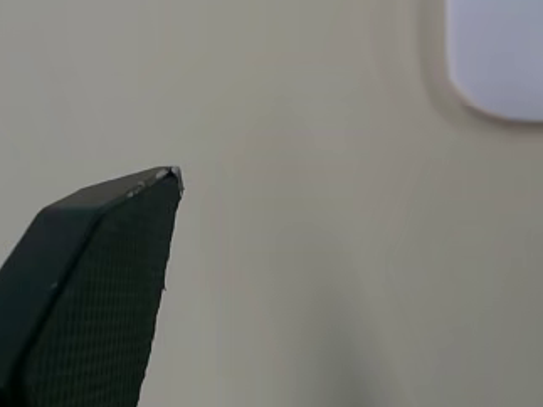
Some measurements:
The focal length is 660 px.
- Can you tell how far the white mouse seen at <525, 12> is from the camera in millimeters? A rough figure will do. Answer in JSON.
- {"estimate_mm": 238}
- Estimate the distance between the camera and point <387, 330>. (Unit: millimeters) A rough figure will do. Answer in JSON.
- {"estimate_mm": 183}
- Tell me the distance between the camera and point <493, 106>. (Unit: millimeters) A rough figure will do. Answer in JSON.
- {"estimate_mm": 220}
